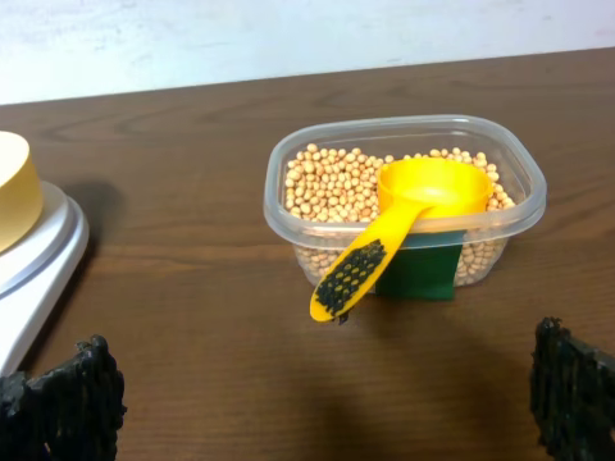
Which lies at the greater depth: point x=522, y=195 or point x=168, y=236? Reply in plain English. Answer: It's point x=168, y=236.
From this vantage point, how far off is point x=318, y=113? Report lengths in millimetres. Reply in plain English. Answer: Looks like 474 millimetres.
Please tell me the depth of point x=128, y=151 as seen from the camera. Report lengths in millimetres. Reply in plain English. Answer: 448 millimetres from the camera.
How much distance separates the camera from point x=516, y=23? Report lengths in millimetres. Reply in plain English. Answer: 523 millimetres.
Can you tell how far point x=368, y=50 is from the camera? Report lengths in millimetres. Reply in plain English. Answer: 543 millimetres.
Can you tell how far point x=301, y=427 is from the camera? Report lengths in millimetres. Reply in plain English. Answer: Estimated at 212 millimetres.
